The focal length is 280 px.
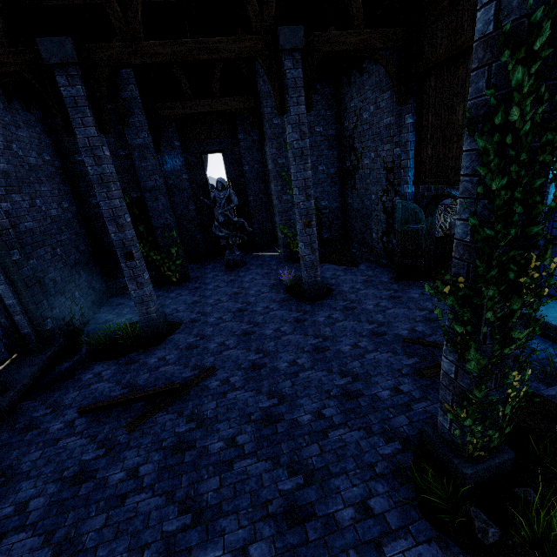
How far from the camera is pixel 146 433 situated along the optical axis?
16.0ft

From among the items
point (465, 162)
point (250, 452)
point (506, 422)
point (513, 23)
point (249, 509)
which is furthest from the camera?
point (250, 452)

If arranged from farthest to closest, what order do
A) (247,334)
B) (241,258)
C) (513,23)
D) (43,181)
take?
1. (241,258)
2. (43,181)
3. (247,334)
4. (513,23)

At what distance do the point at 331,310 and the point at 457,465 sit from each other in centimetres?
509

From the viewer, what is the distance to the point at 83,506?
3863mm

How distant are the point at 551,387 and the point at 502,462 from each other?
2.39 m

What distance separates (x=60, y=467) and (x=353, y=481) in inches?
180

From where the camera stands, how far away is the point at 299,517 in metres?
3.39

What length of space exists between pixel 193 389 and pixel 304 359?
2428 mm

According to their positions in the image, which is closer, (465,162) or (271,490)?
(465,162)

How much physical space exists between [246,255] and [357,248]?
19.5 feet

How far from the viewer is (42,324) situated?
22.7 ft

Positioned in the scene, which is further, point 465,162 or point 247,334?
point 247,334

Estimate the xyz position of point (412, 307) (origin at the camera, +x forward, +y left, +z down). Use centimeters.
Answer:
(767, -368, 80)

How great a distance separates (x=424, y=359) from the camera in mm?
5668

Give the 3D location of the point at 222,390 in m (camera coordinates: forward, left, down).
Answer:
(5.64, 1.14, 2.26)

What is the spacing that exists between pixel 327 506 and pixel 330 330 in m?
4.06

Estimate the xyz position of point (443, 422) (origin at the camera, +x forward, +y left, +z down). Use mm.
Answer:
(3482, -2062, 1801)

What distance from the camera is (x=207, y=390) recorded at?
5695mm

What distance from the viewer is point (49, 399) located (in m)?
6.12

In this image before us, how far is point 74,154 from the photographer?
33.5 ft

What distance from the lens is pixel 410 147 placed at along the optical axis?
825cm

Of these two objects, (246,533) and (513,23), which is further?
(246,533)
